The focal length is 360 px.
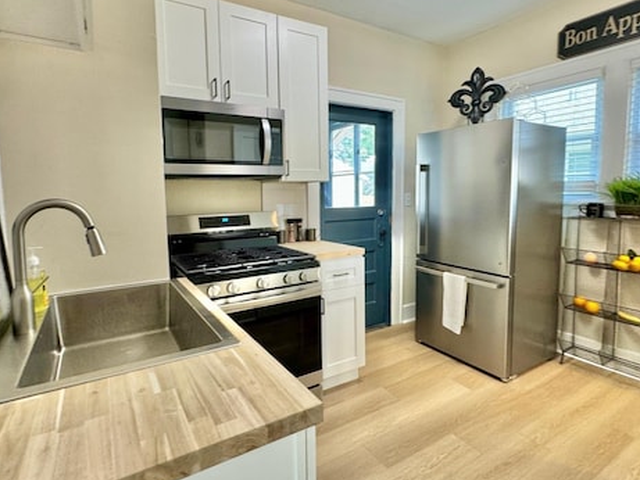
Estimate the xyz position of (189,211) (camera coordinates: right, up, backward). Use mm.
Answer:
(-825, 186, -2266)

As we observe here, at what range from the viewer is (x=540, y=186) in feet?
8.08

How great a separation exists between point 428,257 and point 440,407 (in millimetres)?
1107

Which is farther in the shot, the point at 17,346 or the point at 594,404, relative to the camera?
the point at 594,404

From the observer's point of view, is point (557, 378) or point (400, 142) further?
point (400, 142)

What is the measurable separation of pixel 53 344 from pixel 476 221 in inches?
94.4

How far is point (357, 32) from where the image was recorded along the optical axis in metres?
2.91

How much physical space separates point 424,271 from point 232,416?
2500mm

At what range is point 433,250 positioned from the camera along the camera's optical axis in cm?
285

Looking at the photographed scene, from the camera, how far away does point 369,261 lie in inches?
130

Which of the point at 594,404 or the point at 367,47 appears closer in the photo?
the point at 594,404

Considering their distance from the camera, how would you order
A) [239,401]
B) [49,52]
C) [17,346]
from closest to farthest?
[239,401] → [17,346] → [49,52]

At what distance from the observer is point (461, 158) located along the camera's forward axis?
2565 mm

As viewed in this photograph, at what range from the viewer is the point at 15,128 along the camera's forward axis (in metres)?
1.24

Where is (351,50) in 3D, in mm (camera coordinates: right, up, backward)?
(257, 1551, -2900)

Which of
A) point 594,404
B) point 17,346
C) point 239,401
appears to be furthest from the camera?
point 594,404

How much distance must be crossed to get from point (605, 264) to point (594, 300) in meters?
0.33

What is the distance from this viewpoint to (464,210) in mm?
2590

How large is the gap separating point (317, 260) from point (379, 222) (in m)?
1.36

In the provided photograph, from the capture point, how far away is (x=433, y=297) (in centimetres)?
288

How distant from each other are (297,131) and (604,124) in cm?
211

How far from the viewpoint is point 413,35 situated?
10.4 feet

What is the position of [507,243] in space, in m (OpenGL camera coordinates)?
(1.19, -0.01, -2.37)
